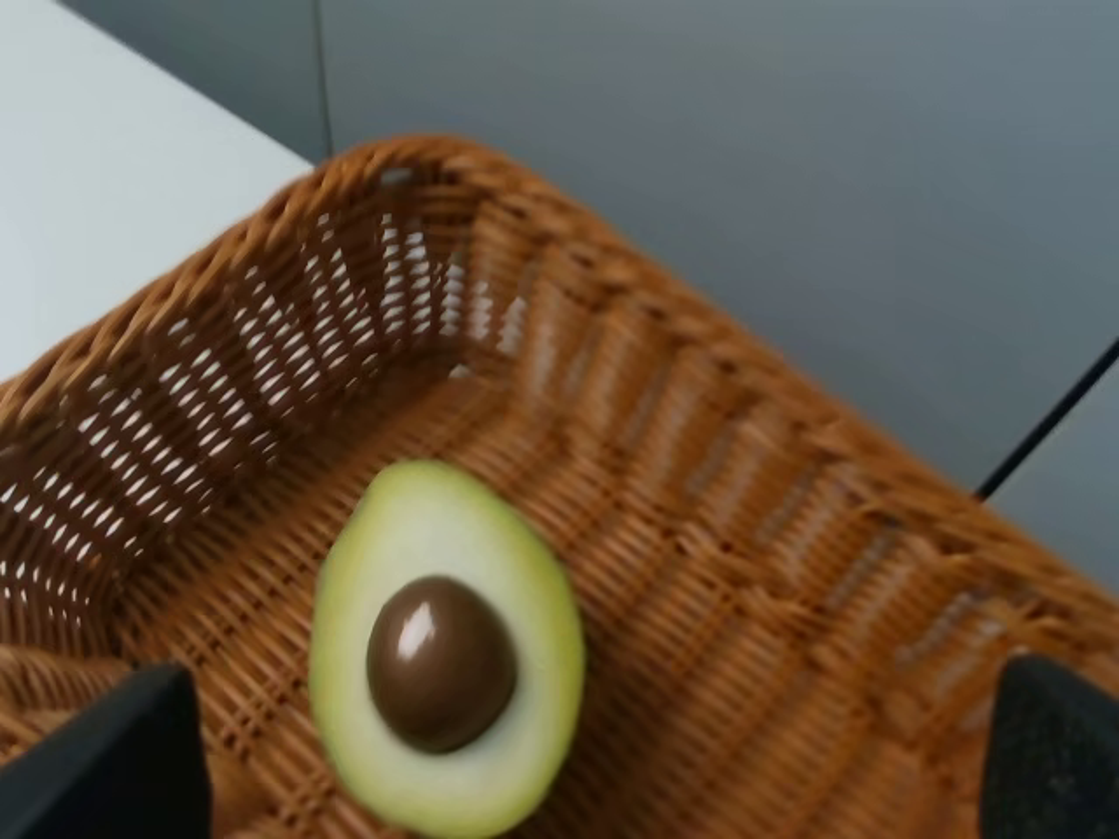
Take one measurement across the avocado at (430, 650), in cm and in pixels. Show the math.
Real size ≈ 6.3 cm
Edges: (310, 650), (583, 650)
Apparent size = 583 - 310 = 273 px
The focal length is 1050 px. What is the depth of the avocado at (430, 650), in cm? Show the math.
Depth = focal length × real size / apparent size = 1050 × 6.3 / 273 = 24.2 cm
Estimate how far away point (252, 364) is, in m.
0.29
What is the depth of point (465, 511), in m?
0.26
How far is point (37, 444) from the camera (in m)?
0.25
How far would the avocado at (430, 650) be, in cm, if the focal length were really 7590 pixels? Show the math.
Depth = focal length × real size / apparent size = 7590 × 6.3 / 273 = 175.2 cm
